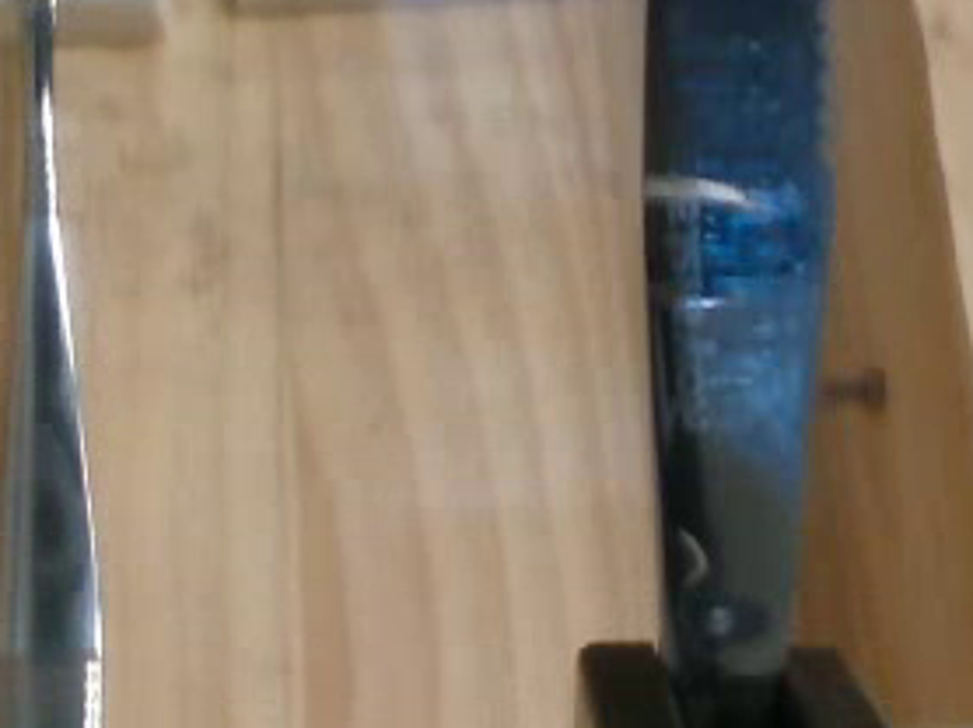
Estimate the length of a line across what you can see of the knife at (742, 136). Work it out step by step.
True size ≈ 1.4 cm
Opposite edges: (649, 136), (824, 136)
Size in pixels = 824 - 649 = 175 px
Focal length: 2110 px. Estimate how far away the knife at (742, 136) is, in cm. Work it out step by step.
Depth = focal length × true size / size in pixels = 2110 × 1.4 / 175 = 16.9 cm
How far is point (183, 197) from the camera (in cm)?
41.8
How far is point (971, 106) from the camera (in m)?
0.328
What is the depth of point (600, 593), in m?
0.394
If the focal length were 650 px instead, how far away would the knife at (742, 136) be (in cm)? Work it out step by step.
Depth = focal length × true size / size in pixels = 650 × 1.4 / 175 = 5.2 cm
